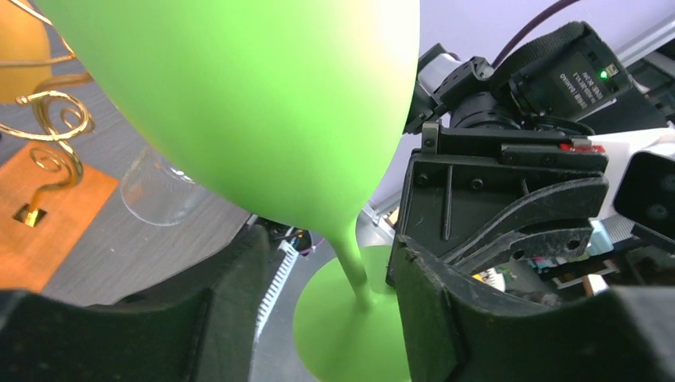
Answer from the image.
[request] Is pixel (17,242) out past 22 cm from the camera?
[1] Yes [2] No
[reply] [1] Yes
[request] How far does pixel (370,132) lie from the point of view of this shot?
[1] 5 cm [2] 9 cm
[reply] [2] 9 cm
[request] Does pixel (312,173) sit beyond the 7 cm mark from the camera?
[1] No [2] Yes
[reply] [2] Yes
